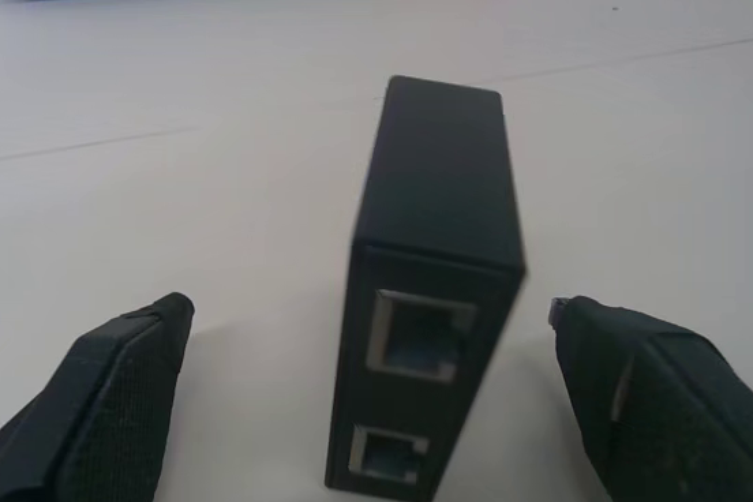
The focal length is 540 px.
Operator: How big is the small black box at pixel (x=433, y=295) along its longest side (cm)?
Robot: 7.5 cm.
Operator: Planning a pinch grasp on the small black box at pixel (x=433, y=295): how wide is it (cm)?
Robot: 2.0 cm.
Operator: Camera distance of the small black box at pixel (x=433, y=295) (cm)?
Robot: 6.5 cm.
